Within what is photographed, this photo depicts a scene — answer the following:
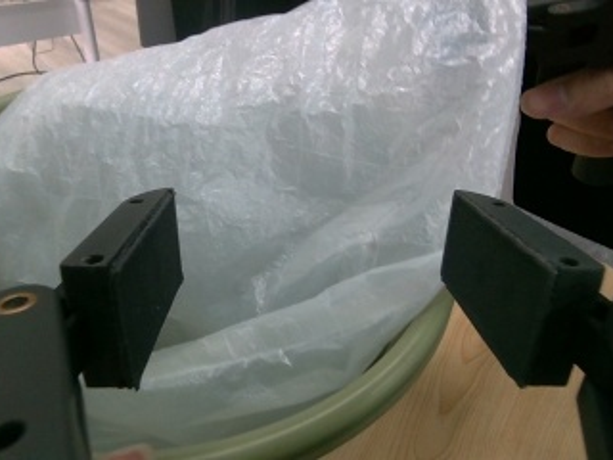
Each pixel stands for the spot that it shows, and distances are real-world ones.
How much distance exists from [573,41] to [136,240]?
0.178m

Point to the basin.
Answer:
(363, 393)

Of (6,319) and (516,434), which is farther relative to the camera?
(516,434)

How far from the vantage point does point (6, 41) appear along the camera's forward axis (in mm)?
1584

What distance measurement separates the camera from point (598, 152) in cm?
21.5

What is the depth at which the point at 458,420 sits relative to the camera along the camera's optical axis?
314mm

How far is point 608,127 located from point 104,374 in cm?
22.7

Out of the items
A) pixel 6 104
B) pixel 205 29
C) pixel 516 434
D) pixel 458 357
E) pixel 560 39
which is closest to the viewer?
pixel 560 39

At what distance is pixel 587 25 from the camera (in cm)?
16.1

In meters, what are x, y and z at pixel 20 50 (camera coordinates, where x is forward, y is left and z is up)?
(2.134, 1.527, 0.955)

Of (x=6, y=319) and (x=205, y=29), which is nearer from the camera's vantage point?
(x=6, y=319)

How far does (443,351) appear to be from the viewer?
357 millimetres

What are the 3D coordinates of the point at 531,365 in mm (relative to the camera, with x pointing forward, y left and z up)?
(84, -45, -27)

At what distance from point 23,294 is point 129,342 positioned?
0.019 m

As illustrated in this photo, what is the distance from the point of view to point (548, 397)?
13.33 inches

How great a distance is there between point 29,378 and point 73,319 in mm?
18

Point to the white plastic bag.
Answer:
(286, 183)

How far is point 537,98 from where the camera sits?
0.607 ft

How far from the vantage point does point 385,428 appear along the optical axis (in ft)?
0.990
